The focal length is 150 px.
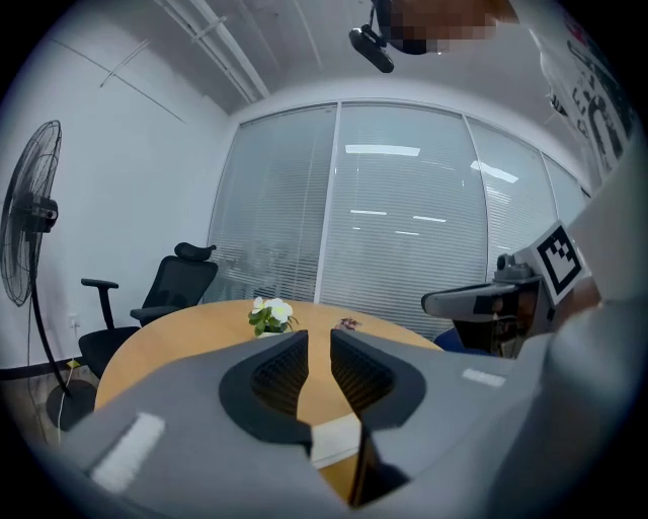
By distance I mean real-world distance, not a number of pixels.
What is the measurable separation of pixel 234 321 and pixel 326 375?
385 mm

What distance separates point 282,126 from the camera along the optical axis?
1.11 meters

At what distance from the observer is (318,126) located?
3.398 feet

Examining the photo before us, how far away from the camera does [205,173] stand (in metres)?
1.13

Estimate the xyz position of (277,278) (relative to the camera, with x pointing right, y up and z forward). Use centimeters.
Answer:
(-29.1, -14.8, 104.6)

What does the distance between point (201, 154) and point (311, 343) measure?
5.757ft

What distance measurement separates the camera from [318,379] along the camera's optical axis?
0.29 meters

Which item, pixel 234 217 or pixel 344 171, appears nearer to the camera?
pixel 344 171

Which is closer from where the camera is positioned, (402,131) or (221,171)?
(402,131)

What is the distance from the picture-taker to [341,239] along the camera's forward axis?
953 millimetres

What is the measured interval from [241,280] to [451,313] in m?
1.25

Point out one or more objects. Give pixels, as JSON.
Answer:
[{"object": "case", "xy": [333, 441]}]

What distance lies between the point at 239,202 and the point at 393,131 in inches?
53.36

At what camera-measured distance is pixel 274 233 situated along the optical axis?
106.6 cm

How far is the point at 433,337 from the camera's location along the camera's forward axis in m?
0.77

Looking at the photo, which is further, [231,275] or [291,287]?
[231,275]

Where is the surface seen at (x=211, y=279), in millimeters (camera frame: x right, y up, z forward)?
(-704, -143, 866)

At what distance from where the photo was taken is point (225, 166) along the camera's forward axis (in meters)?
1.24
